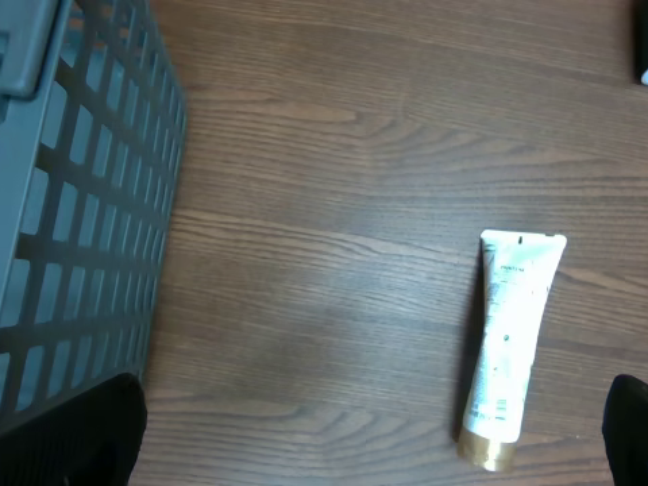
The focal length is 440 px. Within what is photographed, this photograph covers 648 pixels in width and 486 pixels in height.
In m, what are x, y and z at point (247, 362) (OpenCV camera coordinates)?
(-0.068, 0.108, 0.405)

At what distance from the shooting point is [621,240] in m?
0.421

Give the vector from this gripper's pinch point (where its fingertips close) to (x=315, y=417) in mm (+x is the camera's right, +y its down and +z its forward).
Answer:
(-16, 125, 305)

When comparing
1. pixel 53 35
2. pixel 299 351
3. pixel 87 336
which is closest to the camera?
pixel 53 35

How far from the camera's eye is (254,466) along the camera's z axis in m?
0.395

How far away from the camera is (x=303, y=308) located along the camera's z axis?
1.348 feet

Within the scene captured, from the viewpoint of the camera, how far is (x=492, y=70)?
44.0cm

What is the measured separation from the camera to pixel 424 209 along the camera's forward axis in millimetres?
423

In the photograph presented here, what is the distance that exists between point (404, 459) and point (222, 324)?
20.8 cm

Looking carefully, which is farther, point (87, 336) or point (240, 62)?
point (240, 62)

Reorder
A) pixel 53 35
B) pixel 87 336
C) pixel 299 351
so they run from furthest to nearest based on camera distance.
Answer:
pixel 299 351, pixel 87 336, pixel 53 35

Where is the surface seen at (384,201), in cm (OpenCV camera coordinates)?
(5.9, -4.0, 42.3)

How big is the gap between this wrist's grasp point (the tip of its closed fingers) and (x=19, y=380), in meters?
0.162

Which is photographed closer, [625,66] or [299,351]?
[299,351]

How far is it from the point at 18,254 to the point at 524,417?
0.414 m

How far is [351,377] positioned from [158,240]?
0.205 m

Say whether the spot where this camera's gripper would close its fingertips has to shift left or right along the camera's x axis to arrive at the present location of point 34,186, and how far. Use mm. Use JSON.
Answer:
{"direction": "left", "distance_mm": 121}

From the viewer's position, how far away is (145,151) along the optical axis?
299 mm

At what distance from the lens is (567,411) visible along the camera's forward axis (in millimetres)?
401

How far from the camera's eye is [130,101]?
26.1cm

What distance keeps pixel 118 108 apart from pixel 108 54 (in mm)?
30

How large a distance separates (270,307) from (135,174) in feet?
0.572

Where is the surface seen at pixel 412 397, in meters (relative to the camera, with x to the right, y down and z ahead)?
(0.083, 0.144, 0.402)

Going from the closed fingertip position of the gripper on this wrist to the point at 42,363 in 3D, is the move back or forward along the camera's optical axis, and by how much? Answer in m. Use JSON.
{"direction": "forward", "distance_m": 0.108}

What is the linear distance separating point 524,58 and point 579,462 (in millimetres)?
411

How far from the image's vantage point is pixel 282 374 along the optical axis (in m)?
0.404

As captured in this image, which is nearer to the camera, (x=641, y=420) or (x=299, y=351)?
(x=641, y=420)
